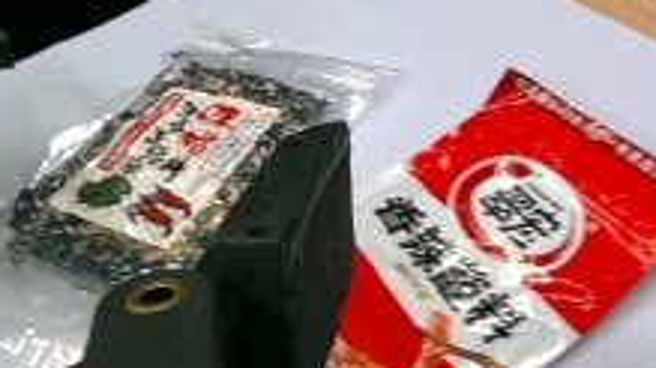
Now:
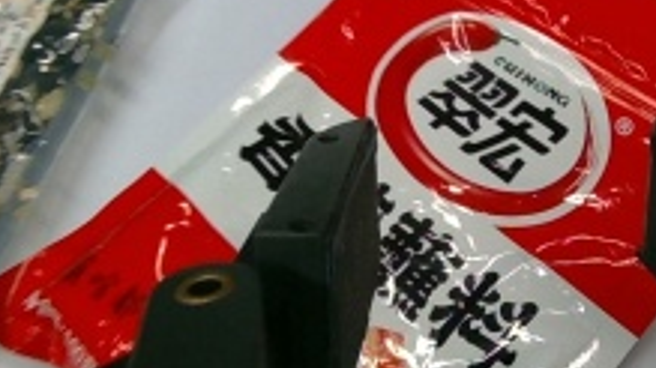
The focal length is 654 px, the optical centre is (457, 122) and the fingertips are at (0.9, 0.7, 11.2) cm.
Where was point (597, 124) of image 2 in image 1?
[578, 224]
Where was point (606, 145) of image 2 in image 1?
[581, 235]
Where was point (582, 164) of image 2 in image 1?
[566, 244]
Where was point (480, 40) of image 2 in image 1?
[520, 172]
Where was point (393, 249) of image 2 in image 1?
[452, 275]
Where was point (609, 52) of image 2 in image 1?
[590, 187]
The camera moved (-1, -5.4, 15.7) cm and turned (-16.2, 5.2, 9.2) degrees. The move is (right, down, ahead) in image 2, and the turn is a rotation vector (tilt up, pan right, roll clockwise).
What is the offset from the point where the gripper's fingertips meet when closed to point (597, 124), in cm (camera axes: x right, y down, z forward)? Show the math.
In image 1: (578, 224)
Lens distortion: small
With the camera's turn undone = (578, 224) rotated by (16.2, -5.2, -9.2) degrees = (517, 23)
Parallax in y = 23 - 124 = -101 px
Pixels from centre = 23 - 122 = -99 px
Depth = (focal length × move down - pixels from centre × move ahead) / parallax = (654 × (-5.4) - (-99) × 15.7) / (-101) = (-3531.6 - (-1554.3)) / (-101) = -1977.3 / (-101) = 19.6 cm
Right of the camera = (x - centre x) × depth / focal length = (597 - 457) × 19.6 / 654 = 4.2 cm
Down from the camera = (y - centre y) × depth / focal length = (124 - 122) × 19.6 / 654 = 0.1 cm
Offset = (right, down, depth) - fingertips = (4.2, 0.1, 19.6) - (0.9, 0.7, 11.2) = (3.3, -0.6, 8.4) cm
If I closed now, would that point be between the fingertips? no
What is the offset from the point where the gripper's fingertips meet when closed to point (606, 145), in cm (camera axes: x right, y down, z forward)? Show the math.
In image 1: (581, 235)
Lens distortion: small
With the camera's turn undone = (581, 235) rotated by (16.2, -5.2, -9.2) degrees = (521, 33)
Parallax in y = 33 - 145 = -112 px
Pixels from centre = 33 - 122 = -89 px
Depth = (focal length × move down - pixels from centre × move ahead) / parallax = (654 × (-5.4) - (-89) × 15.7) / (-112) = (-3531.6 - (-1397.3)) / (-112) = -2134.3 / (-112) = 19.1 cm
Right of the camera = (x - centre x) × depth / focal length = (606 - 457) × 19.1 / 654 = 4.4 cm
Down from the camera = (y - centre y) × depth / focal length = (145 - 122) × 19.1 / 654 = 0.7 cm
Offset = (right, down, depth) - fingertips = (4.4, 0.7, 19.1) - (0.9, 0.7, 11.2) = (3.5, 0.0, 7.9) cm
If I closed now, would that point be between the fingertips? no
